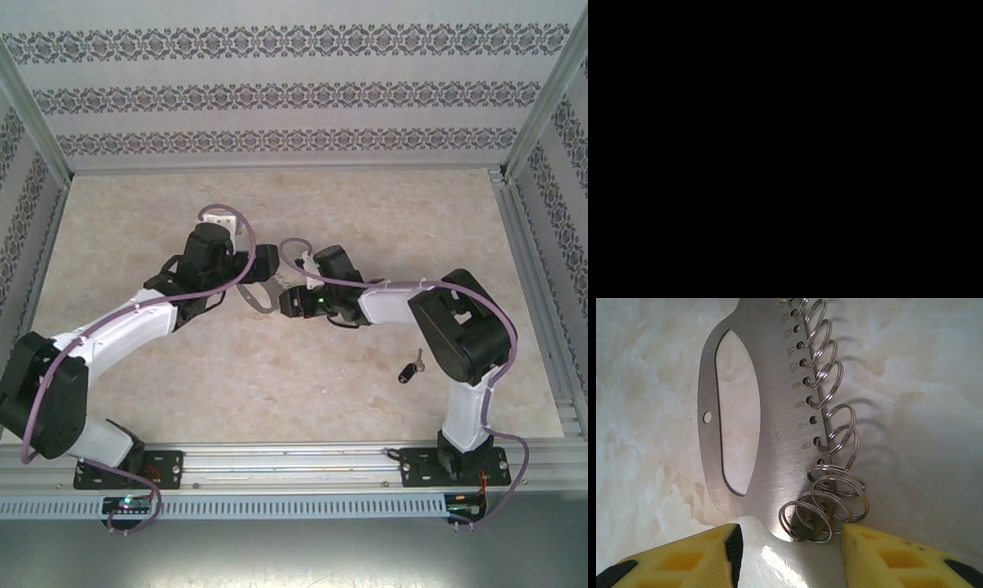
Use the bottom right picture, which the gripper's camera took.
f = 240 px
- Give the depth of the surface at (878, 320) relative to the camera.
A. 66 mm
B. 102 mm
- B
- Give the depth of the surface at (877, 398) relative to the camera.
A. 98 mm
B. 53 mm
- A
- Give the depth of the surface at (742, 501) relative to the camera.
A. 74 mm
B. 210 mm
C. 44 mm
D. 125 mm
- D
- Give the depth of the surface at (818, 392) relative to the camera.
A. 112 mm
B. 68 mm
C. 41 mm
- A
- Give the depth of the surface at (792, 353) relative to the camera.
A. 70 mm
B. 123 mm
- B
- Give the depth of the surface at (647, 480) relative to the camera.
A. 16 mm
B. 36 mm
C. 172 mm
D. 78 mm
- C
